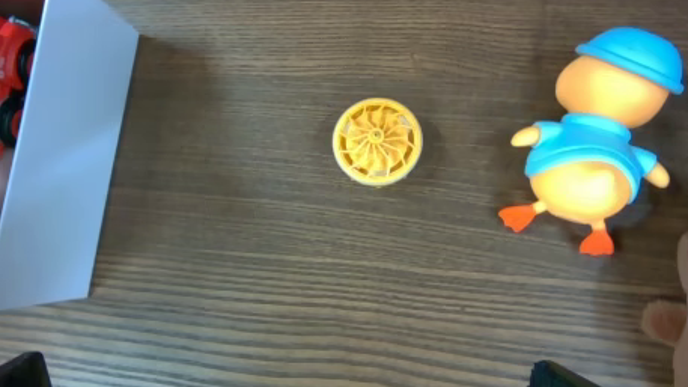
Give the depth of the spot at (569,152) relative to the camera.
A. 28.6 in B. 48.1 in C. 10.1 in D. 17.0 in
C. 10.1 in
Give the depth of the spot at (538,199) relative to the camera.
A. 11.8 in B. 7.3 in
A. 11.8 in
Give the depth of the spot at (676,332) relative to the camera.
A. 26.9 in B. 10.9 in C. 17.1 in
B. 10.9 in
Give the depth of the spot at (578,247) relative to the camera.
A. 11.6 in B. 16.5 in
A. 11.6 in
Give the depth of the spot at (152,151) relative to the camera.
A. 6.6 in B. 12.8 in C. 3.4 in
B. 12.8 in
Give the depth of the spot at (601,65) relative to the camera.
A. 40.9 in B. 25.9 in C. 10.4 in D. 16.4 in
C. 10.4 in
